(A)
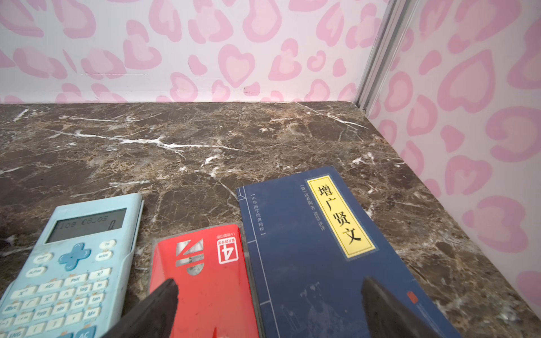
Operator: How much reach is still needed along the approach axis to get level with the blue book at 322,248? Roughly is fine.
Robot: 3 inches
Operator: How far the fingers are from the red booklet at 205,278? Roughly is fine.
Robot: 4 inches
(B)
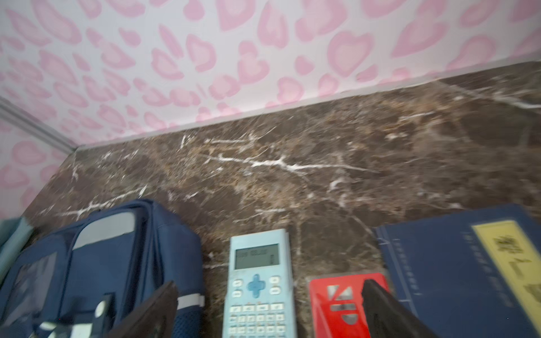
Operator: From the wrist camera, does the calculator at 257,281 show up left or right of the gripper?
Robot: left
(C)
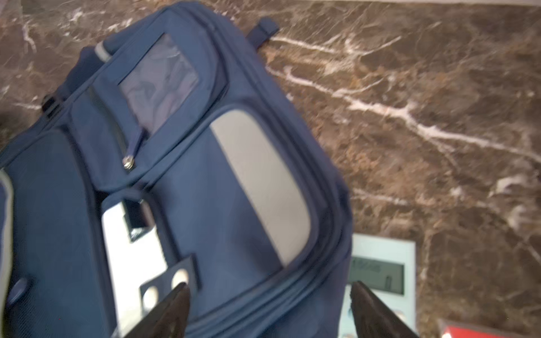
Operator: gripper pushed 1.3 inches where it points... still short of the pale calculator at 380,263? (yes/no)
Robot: yes
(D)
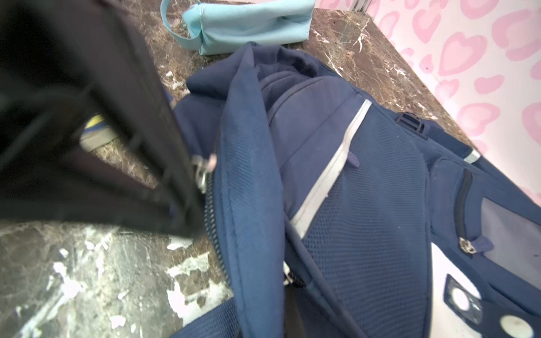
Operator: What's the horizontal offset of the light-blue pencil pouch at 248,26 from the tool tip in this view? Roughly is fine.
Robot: left 1 inch
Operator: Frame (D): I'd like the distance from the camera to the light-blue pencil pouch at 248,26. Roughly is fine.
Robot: 11 inches
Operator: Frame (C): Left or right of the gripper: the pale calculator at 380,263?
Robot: right
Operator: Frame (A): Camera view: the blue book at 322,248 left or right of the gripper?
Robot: right
